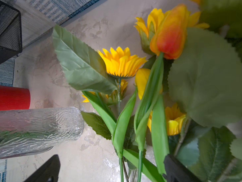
Question for the scene: gripper goes 0.9 in ahead in its facing direction — is the orange-yellow tulip seen at [170, 33] still beyond it? Write 1 for yes and 0 for no.
1
How far is the fingertip position from the sunflower seen at [122, 61] in inches?
4.2 in
what's the side-to-side gap from the fingers to the orange-yellow tulip seen at [170, 33]
Use inches.
2.1 in to the right
